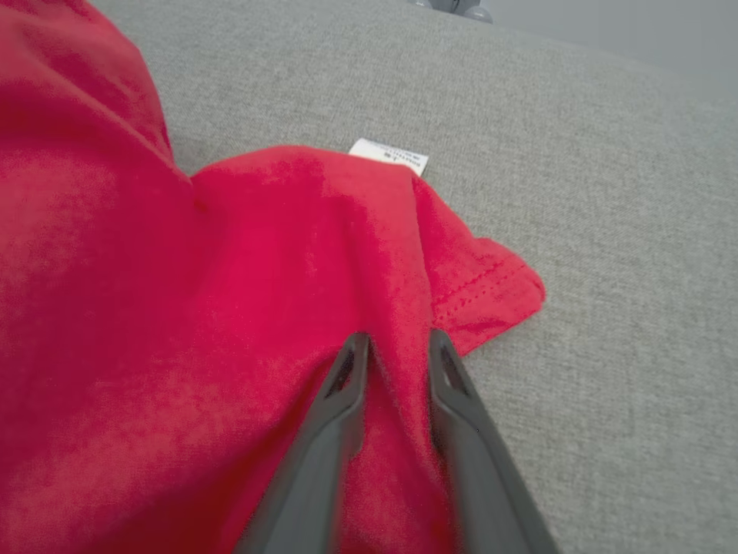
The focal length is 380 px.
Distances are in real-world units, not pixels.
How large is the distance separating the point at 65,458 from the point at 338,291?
0.222 feet

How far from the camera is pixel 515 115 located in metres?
0.164

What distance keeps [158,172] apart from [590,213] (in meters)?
0.142

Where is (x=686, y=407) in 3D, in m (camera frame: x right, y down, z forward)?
(0.091, 0.038, 0.103)

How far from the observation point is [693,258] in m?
0.131

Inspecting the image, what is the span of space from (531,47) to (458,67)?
0.195 feet

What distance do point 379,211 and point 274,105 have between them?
0.262ft

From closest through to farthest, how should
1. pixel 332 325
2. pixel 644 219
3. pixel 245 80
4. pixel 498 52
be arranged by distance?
pixel 332 325, pixel 644 219, pixel 245 80, pixel 498 52

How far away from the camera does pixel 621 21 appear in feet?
1.307

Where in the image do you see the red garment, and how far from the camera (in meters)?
(129, 269), 0.095 meters

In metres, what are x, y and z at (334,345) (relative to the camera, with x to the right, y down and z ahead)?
(-0.009, 0.018, 0.100)

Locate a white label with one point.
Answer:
(388, 155)

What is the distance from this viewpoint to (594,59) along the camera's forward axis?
0.670ft

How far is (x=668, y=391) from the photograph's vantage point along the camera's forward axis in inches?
4.13

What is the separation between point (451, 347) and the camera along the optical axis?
0.279ft

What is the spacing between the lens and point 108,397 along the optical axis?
0.085m

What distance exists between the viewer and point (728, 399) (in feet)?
0.344

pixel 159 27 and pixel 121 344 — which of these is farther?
pixel 159 27

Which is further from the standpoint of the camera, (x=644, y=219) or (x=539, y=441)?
(x=644, y=219)
